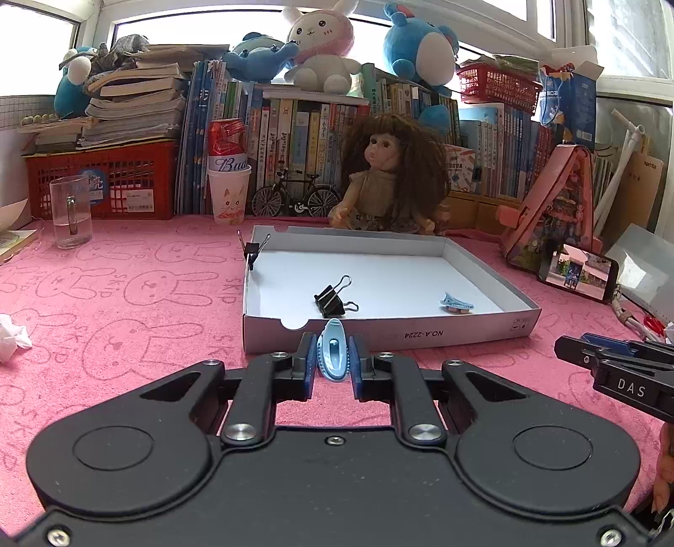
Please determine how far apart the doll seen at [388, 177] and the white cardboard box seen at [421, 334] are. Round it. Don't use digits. Thirty-three centimetres.
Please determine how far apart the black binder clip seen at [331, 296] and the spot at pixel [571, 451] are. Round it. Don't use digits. Twenty-six centimetres.
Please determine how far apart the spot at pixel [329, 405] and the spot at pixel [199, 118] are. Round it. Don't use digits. Fifty-one centimetres.
